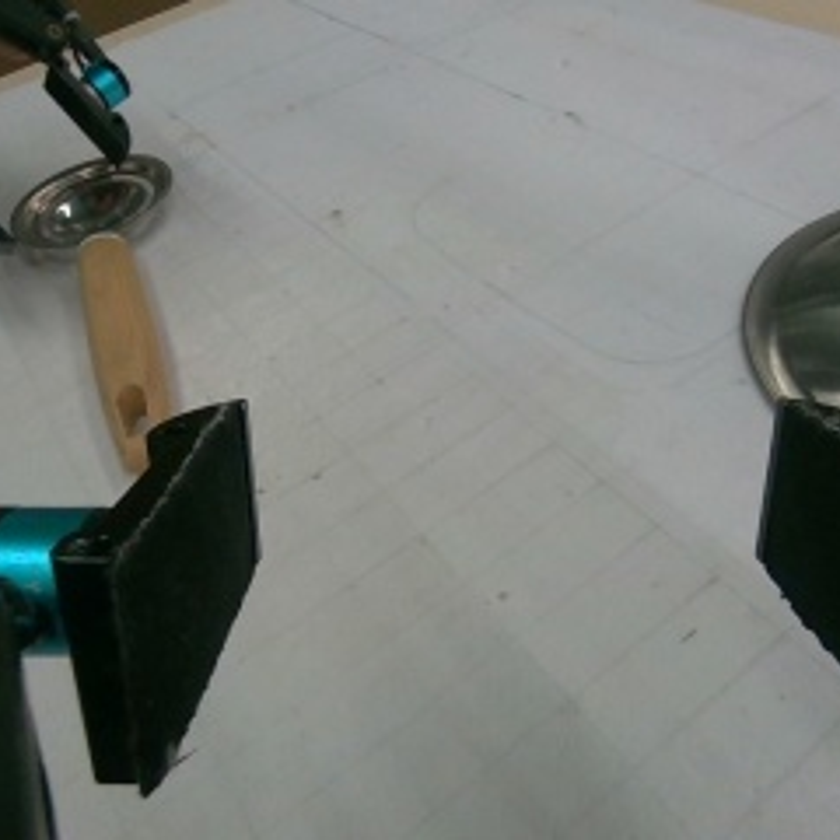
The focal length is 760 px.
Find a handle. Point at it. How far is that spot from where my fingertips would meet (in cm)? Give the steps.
Where the fingertips would meet: at (489, 463), depth ≈ 11.2 cm
Handle: at (117, 309), depth ≈ 26.9 cm
Ahead = object depth - fingertip depth = 26.9 - 11.2 = 15.7 cm
Right of the fingertips ≈ -11.9 cm
Down from the fingertips ≈ -4.5 cm
Total distance = sqrt(ahead^2 + right^2 + down^2) = sqrt(15.7^2 + (-11.9)^2 + (-4.5)^2) = 20.2 cm
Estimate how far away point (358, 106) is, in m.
0.385
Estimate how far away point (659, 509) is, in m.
0.199
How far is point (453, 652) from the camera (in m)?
0.181
